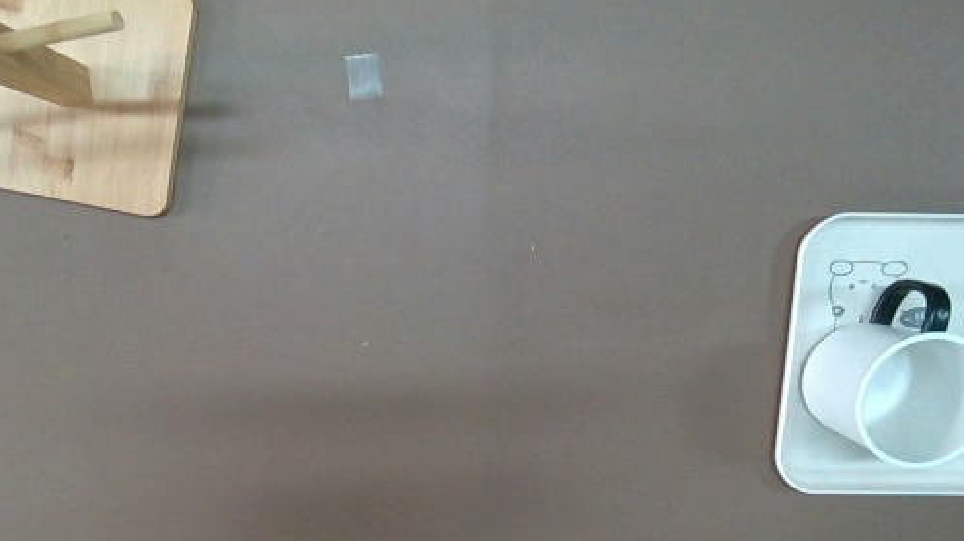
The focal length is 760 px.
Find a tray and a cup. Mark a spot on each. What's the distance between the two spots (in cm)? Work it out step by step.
Tray: at (852, 253), depth ≈ 56.5 cm
Cup: at (914, 396), depth ≈ 57.7 cm
Gap across the image ≈ 12.1 cm
Depth gap = 57.7 − 56.5 = 1.2 cm
Distance = √(gap across the image² + depth gap²) = √(12.1² + 1.2²) = 12.2 cm
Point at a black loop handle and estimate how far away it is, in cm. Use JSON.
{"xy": [935, 298], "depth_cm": 54.7}
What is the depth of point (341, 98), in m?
0.543
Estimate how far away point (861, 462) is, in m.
0.597
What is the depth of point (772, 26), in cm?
53.3
